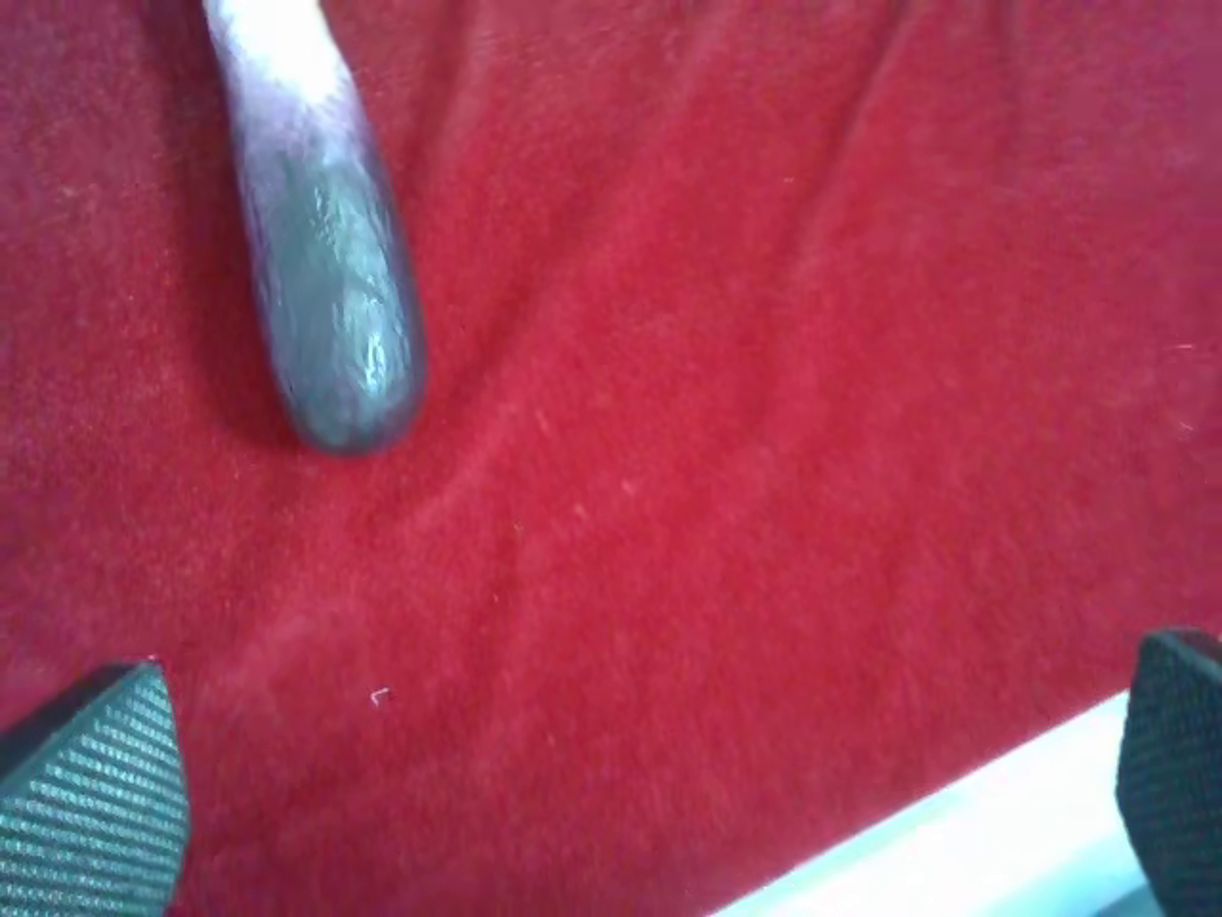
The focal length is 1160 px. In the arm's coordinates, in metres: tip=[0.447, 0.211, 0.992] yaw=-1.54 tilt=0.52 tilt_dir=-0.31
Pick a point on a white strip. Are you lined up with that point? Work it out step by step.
White strip: pixel (955, 841)
Where the gripper would land: (483, 613)
Offset right in the picture ~ 0.153 m
Offset up in the picture ~ -0.081 m
Picture right, in the arm's axes = (cos(yaw), sin(yaw)) = (cos(-1.54), sin(-1.54)) = (0.031, -1.000)
Picture up, in the arm's axes = (-sin(yaw), cos(yaw)) = (1.000, 0.031)
Move = offset right * picture right + offset up * picture up = 0.153 * (0.031, -1.000) + (-0.081) * (1.000, 0.031) = (-0.076, -0.156) m
Goal = tip + move = (0.447, 0.211) + (-0.076, -0.156) = (0.371, 0.055) m
Distance to move = sqrt((-0.076)**2 + (-0.156)**2) = 0.174 m
Lined up (within 0.02 m)? 0.174 >= 0.02, so no
